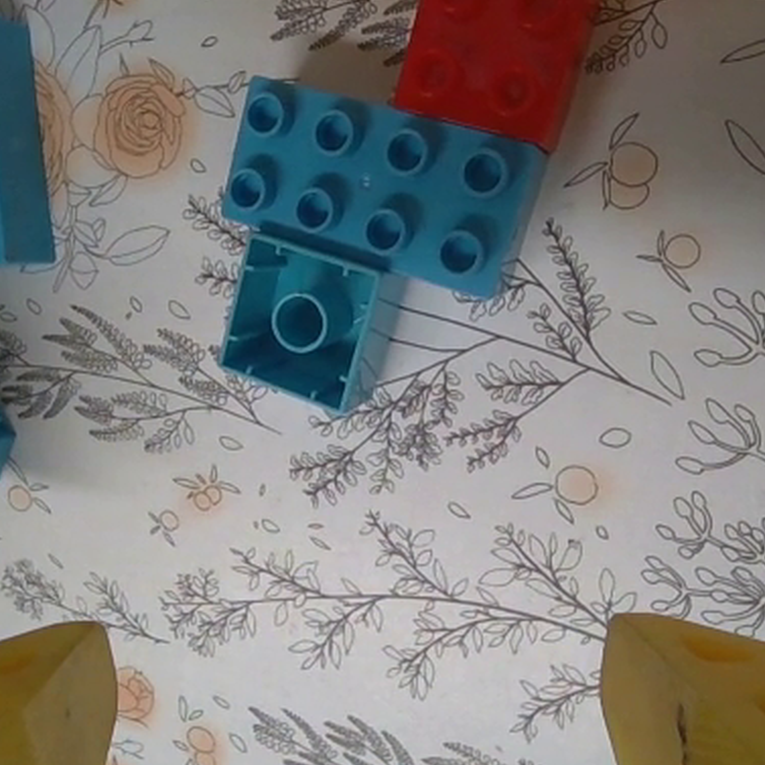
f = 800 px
The legos at pixel (x=384, y=181) closer than 6.3 centimeters to the fingertips? no
